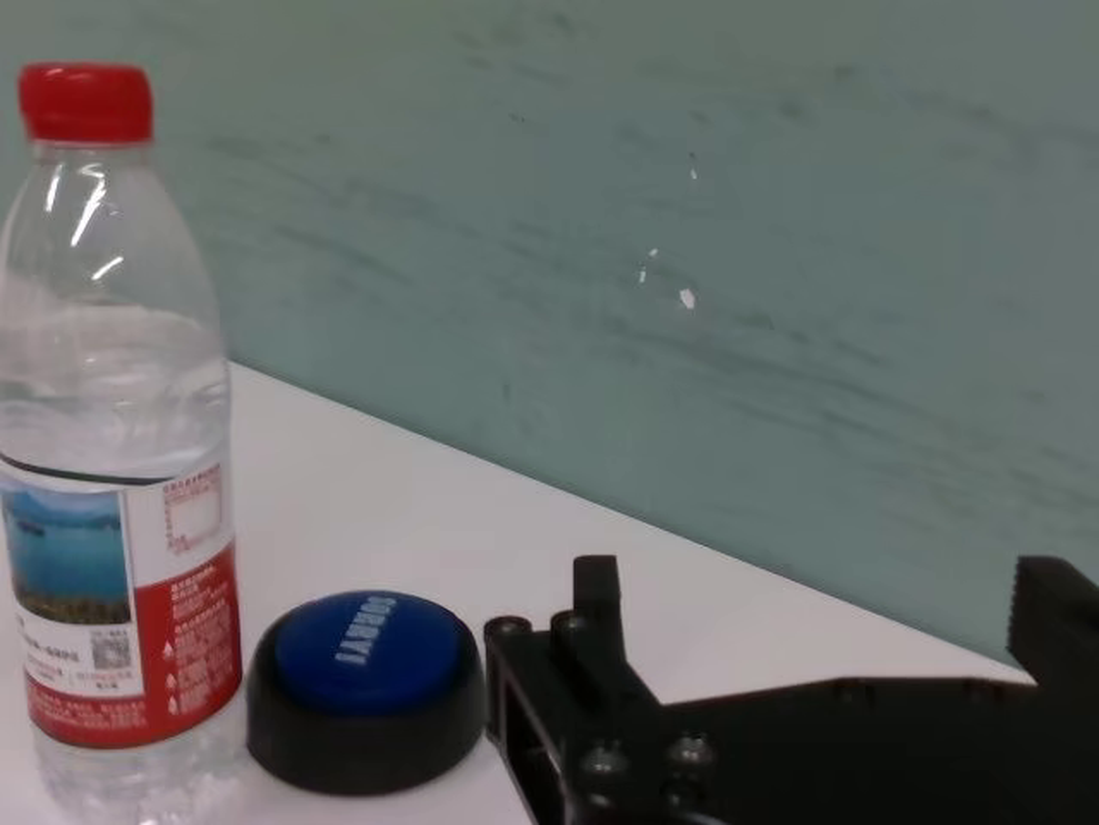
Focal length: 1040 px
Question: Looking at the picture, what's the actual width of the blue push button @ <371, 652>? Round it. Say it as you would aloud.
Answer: Six centimetres

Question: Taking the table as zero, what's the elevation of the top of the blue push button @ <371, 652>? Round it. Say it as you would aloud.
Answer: Four centimetres

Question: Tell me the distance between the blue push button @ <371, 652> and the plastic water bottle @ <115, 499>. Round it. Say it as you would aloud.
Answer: Eleven centimetres

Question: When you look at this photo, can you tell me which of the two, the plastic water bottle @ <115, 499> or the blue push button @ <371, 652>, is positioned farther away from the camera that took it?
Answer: The blue push button

